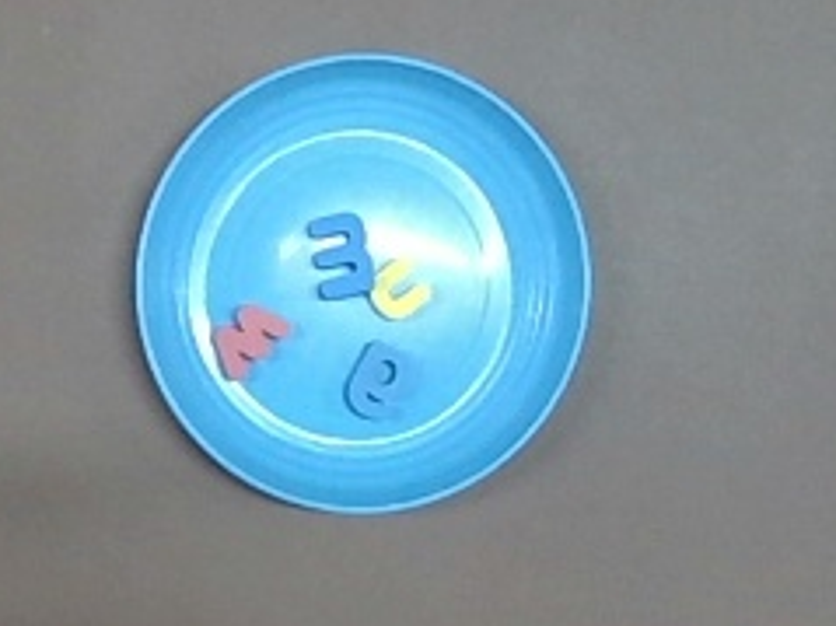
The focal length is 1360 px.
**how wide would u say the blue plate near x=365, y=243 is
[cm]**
19.6

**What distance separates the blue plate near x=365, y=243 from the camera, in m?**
0.603

